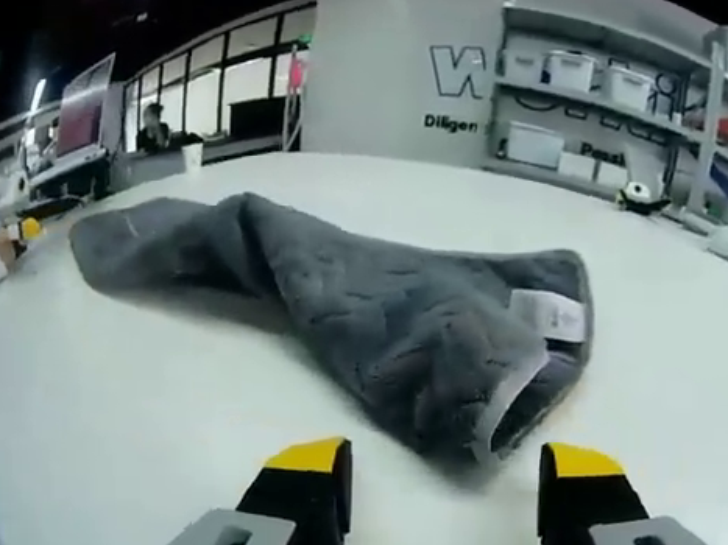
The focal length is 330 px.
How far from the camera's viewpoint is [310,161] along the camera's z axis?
972mm

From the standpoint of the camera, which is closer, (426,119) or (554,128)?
(554,128)

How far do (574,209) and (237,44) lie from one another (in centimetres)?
470.6

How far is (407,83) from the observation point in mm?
2429

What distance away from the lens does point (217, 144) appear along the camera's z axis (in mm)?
2334

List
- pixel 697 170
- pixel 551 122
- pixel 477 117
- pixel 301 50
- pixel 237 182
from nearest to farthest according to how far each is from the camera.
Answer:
pixel 237 182 < pixel 697 170 < pixel 551 122 < pixel 477 117 < pixel 301 50

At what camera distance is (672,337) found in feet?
0.597

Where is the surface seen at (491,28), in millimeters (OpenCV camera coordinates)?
(874, -1988, 1959)

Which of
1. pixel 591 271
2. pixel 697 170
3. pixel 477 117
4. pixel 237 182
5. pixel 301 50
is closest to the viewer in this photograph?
pixel 591 271

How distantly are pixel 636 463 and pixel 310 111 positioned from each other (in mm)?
3182

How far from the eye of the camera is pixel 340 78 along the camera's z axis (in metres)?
2.576

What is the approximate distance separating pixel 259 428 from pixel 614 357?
22.1 cm

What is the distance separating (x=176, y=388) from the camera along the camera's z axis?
0.506ft

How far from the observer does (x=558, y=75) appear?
1450 mm

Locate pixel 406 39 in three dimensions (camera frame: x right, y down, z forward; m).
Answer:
(0.233, -1.966, 2.259)

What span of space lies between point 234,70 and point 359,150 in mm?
2580

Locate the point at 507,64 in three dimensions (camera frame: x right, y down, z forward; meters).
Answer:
(0.846, -1.398, 1.700)

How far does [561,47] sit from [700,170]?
1.385 meters

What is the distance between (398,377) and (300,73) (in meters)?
3.008

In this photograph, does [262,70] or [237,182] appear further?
[262,70]

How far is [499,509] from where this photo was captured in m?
0.094

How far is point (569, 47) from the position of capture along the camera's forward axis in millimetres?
1718

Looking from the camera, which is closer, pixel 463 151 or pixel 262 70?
pixel 463 151
